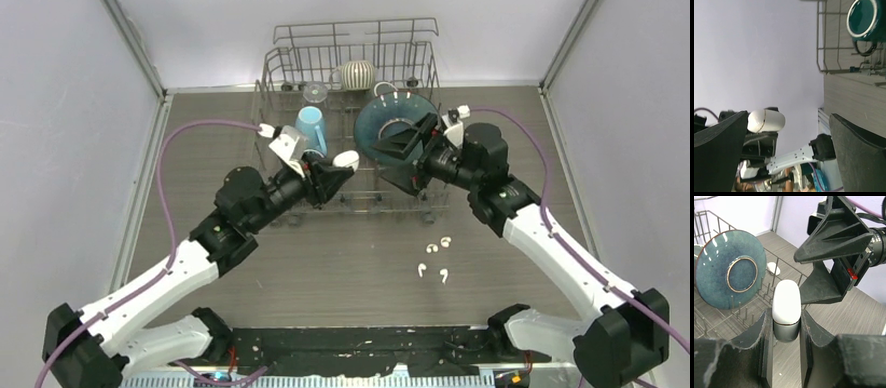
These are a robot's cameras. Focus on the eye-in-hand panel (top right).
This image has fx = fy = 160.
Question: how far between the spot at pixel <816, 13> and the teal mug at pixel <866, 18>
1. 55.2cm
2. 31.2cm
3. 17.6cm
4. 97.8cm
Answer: 1

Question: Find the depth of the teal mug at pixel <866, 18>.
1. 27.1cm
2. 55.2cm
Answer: 1

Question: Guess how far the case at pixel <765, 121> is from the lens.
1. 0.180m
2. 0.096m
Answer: 1

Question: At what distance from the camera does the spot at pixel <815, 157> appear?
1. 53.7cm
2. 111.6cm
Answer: 1

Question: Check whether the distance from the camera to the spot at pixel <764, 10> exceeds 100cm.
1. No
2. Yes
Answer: 1

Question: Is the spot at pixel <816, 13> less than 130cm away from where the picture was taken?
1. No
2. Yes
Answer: 2

